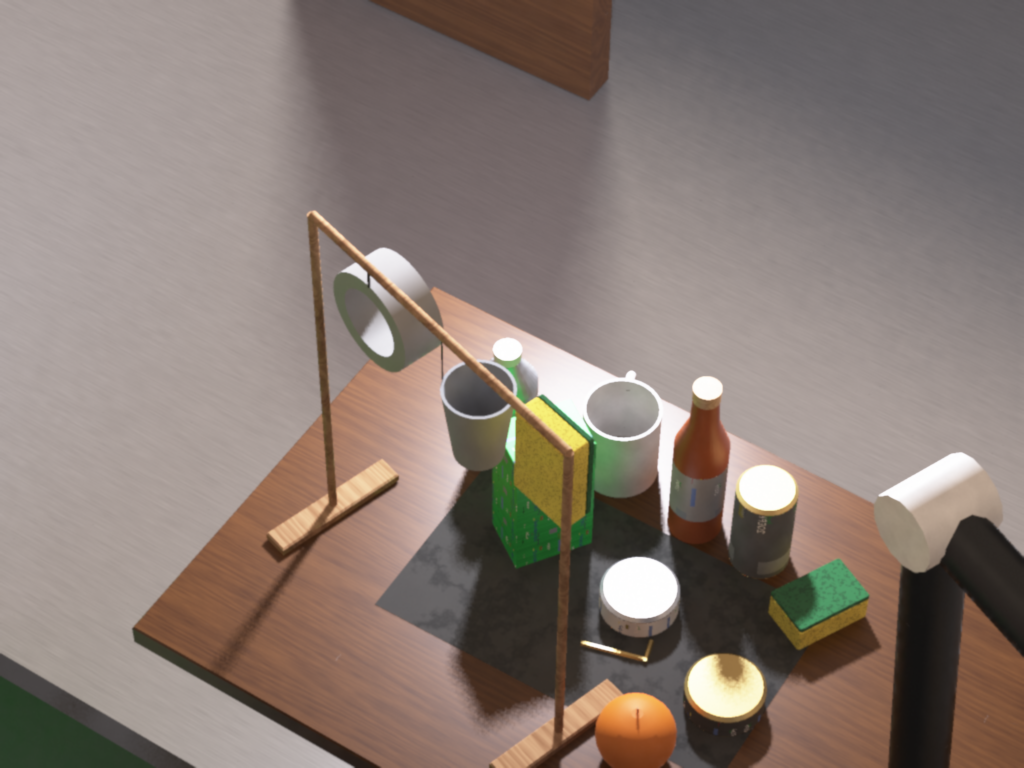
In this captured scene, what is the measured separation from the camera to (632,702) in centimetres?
274.8

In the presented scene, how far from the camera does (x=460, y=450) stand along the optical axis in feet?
8.554

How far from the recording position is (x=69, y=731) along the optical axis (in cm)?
257.0

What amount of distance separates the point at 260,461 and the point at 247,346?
22.7cm

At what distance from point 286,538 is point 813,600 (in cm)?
57.0

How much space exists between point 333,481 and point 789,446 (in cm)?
130.7

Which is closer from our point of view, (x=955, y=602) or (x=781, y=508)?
(x=955, y=602)

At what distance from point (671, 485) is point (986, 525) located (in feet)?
2.312

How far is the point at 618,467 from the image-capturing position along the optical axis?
2963mm

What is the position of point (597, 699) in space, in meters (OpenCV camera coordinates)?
(0.088, 0.326, 2.824)

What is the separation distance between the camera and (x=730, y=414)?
13.581 feet

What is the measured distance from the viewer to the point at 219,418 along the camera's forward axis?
412.8cm

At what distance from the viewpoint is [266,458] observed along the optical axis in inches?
160.63

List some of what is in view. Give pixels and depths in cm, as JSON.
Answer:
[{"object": "hex key", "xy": [622, 653], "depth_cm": 286.8}, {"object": "cup", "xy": [477, 415], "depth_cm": 264.2}]

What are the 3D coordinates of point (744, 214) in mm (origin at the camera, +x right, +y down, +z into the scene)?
(375, -273, 4402)

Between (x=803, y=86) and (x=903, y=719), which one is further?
(x=803, y=86)

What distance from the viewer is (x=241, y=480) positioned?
13.299ft
